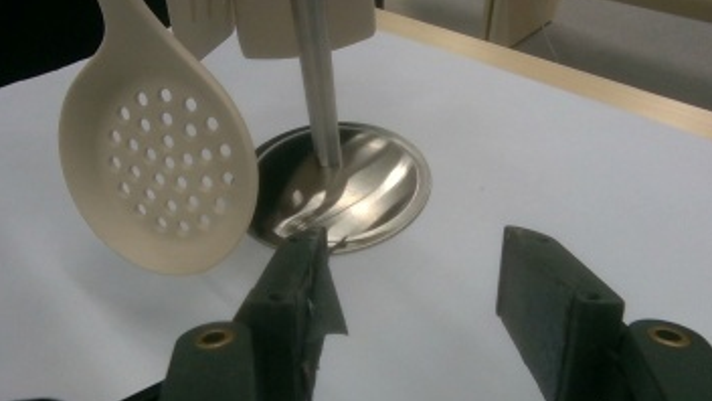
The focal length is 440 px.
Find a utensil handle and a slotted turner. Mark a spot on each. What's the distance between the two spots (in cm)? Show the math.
Utensil handle: at (306, 19), depth ≈ 24.6 cm
Slotted turner: at (156, 148), depth ≈ 21.7 cm
Offset across the image ≈ 10.5 cm
Depth offset = 24.6 - 21.7 = 2.9 cm
Total distance = sqrt(offset across the image^2 + depth offset^2) = sqrt(10.5^2 + 2.9^2) = 10.9 cm
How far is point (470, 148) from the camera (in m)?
0.346
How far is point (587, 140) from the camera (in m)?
0.351
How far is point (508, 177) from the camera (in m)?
0.323
